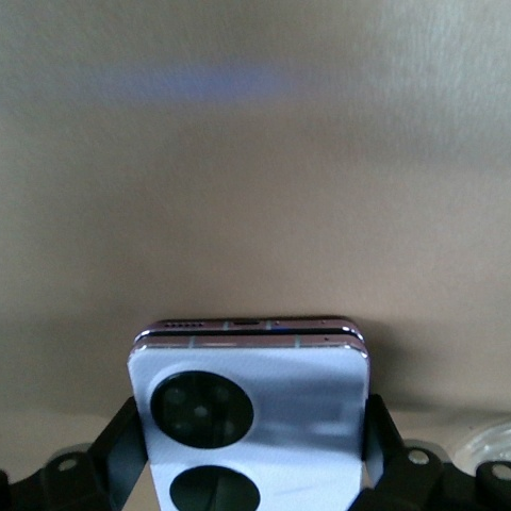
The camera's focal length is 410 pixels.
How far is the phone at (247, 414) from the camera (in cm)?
13.2
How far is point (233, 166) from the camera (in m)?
0.110
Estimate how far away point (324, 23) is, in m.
0.095
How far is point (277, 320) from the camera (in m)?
0.134
